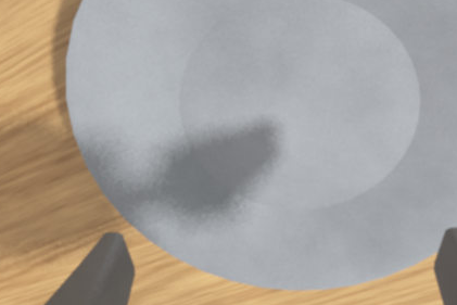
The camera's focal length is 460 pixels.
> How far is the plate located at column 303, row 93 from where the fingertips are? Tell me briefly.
roughly 2.8 inches
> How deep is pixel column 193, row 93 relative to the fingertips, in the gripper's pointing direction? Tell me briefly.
Estimated 2.9 inches.
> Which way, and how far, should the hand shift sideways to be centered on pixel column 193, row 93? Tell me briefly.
From here, 1.3 inches to the left.
